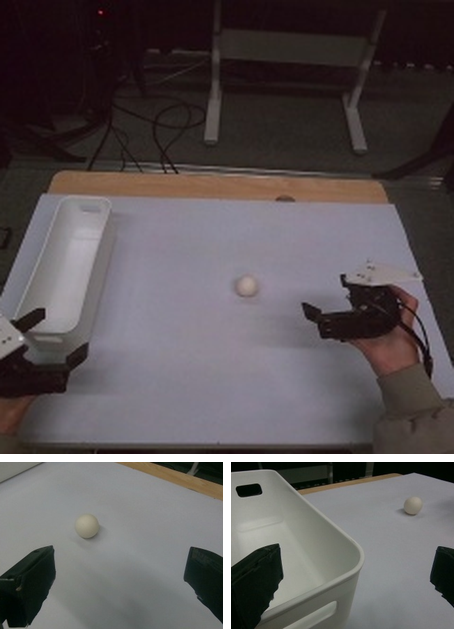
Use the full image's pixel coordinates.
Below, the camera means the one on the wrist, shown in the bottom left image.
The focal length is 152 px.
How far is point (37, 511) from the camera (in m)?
0.30
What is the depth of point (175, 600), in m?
0.20
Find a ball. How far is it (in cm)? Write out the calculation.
Pixel: (86, 526)
Endpoints: (81, 515), (92, 536)
Span in pixels = √((92 − 81)² + (536 − 515)²) = 24 px
Real span ≈ 3.8 cm
Distance = focal length × real span / span in pixels = 152 × 3.8 / 24 = 24.1 cm
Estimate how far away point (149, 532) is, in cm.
26.9
